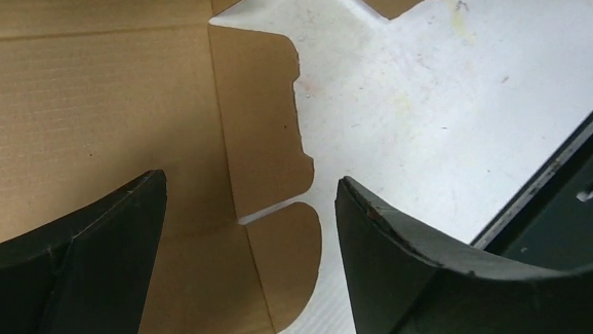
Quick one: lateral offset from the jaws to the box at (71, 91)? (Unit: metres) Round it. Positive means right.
-0.07
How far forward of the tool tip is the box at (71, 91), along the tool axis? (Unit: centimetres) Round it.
3
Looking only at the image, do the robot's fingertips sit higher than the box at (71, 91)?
no
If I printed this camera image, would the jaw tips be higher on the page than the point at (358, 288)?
yes
